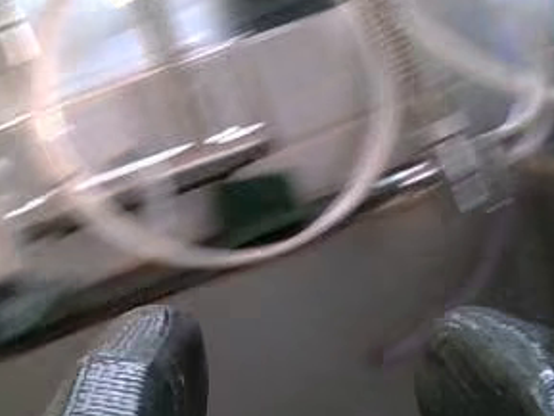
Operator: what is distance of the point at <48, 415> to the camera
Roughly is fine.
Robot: About 7 centimeters.
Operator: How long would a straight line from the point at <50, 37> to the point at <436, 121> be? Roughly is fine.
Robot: About 26 centimeters.
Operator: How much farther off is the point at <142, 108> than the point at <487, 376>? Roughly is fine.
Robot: About 45 centimeters.
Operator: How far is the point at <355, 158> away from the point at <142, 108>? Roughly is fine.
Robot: About 16 centimeters.
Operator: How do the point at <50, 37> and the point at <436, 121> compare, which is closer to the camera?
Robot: The point at <436, 121>.
